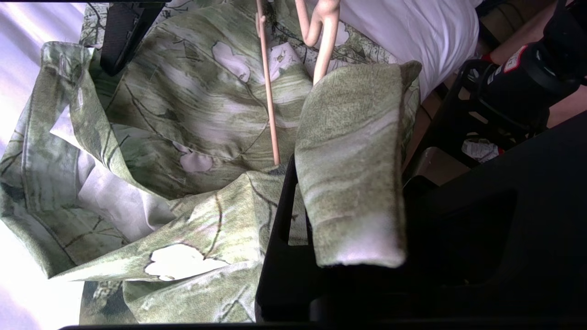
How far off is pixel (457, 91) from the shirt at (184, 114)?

About 39.6 centimeters

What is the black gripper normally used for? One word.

Grasping

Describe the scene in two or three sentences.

A crumpled green fabric item with a floral and branch pattern lies on a white surface. A thin peach-coloured rod runs down over it, and black gripper parts reach in from the edges. A dark cylindrical object is at the upper right.

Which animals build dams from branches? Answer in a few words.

Beavers do.

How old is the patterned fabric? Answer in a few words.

Can't tell from the photo.

